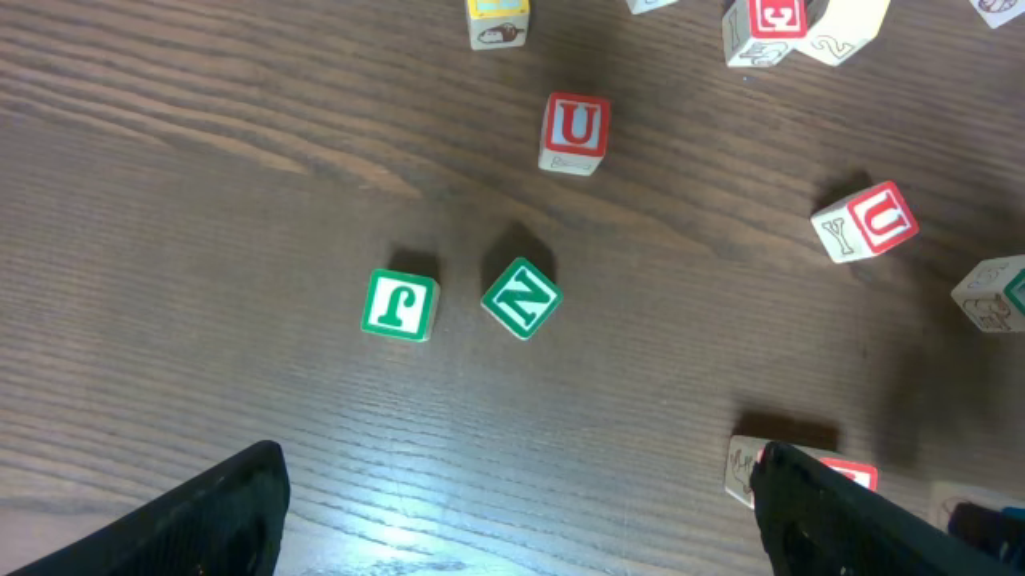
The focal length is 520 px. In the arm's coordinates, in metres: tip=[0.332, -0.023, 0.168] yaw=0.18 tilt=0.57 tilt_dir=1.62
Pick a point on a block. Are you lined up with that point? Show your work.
Block: at (521, 301)
Going straight down, the gripper lands at: (485, 389)
Gap right in the picture ~ 0.015 m
Gap up in the picture ~ 0.044 m
Picture right, in the arm's axes = (cos(yaw), sin(yaw)) = (cos(0.18), sin(0.18)) = (0.984, 0.179)
Picture up, in the arm's axes = (-sin(yaw), cos(yaw)) = (-0.179, 0.984)
Move = gap right * picture right + gap up * picture up = 0.015 * (0.984, 0.179) + 0.044 * (-0.179, 0.984) = (0.007, 0.046) m
Target = tip + move = (0.332, -0.023) + (0.007, 0.046) = (0.339, 0.023) m
Distance to move = sqrt(0.007**2 + 0.046**2) = 0.047 m
Lined up (within 0.02 m)? 0.047 >= 0.02, so no
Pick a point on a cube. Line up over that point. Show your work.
Cube: at (867, 223)
Going straight down, the gripper lands at: (485, 389)
Gap right in the picture ~ 0.189 m
Gap up in the picture ~ 0.087 m
Picture right, in the arm's axes = (cos(yaw), sin(yaw)) = (cos(0.18), sin(0.18)) = (0.984, 0.179)
Picture up, in the arm's axes = (-sin(yaw), cos(yaw)) = (-0.179, 0.984)
Move = gap right * picture right + gap up * picture up = 0.189 * (0.984, 0.179) + 0.087 * (-0.179, 0.984) = (0.170, 0.119) m
Target = tip + move = (0.332, -0.023) + (0.170, 0.119) = (0.502, 0.096) m
Distance to move = sqrt(0.170**2 + 0.119**2) = 0.208 m
Lined up already (within 0.02 m)? 0.208 >= 0.02, so no
